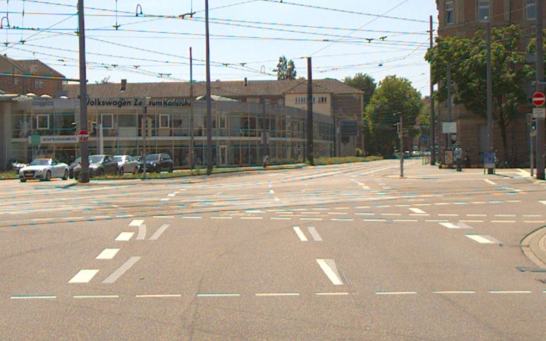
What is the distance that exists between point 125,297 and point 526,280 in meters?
5.30

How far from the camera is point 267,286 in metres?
12.4

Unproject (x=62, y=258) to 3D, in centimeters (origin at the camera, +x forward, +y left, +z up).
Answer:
(1550, 323, -129)

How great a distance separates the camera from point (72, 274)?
13.6 metres

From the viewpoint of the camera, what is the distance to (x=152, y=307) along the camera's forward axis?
34.9 ft

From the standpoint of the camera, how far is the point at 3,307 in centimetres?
1053

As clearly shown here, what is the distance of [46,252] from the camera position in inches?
649

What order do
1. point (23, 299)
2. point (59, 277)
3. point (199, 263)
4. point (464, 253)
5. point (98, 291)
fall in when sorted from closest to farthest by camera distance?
point (23, 299)
point (98, 291)
point (59, 277)
point (199, 263)
point (464, 253)

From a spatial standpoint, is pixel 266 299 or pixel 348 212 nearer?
pixel 266 299

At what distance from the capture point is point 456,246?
17747 millimetres

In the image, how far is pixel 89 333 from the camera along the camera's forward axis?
8928mm

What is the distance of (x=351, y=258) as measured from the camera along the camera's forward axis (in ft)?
52.2

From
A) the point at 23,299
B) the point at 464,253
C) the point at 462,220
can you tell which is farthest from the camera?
the point at 462,220

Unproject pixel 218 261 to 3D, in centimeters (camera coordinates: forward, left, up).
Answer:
(1513, 80, -129)

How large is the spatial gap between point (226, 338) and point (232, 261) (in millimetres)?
6261

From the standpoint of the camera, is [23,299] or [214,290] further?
[214,290]

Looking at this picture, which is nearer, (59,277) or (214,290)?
(214,290)

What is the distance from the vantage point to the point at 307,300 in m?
11.3

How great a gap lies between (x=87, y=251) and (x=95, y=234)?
2760 millimetres

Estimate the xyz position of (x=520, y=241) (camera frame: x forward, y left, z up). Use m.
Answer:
(18.77, -4.48, -1.23)

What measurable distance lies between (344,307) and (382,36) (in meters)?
28.6

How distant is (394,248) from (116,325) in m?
8.65

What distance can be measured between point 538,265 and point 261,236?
5733 mm
